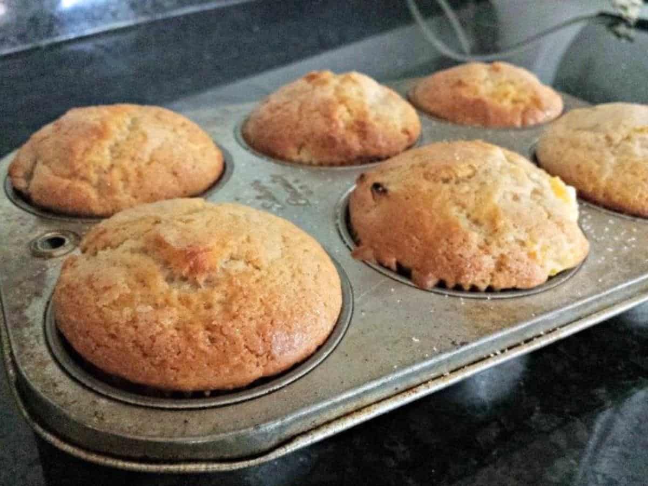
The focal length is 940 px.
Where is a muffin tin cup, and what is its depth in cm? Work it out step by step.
Pixel: (190, 397)
Endpoints: (73, 376), (330, 353)
Span in pixels = √((330 - 73)² + (376 - 353)²) = 258 px
Actual span ≈ 5.8 cm
Distance from the camera = focal length × actual span / span in pixels = 940 × 5.8 / 258 = 21.1 cm
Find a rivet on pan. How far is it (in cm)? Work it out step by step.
Pixel: (54, 243)
Endpoints: (29, 249), (78, 238)
Span in pixels = √((78 - 29)² + (249 - 238)²) = 50 px
Actual span ≈ 1.3 cm
Distance from the camera = focal length × actual span / span in pixels = 940 × 1.3 / 50 = 24.4 cm
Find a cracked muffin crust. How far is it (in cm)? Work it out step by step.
Pixel: (197, 296)
Endpoints: (53, 298), (341, 294)
Span in pixels = √((341 - 53)² + (298 - 294)²) = 288 px
Actual span ≈ 6.8 cm
Distance from the camera = focal length × actual span / span in pixels = 940 × 6.8 / 288 = 22.2 cm
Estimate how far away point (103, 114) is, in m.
0.285
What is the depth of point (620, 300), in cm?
25.2
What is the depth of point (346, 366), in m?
0.218
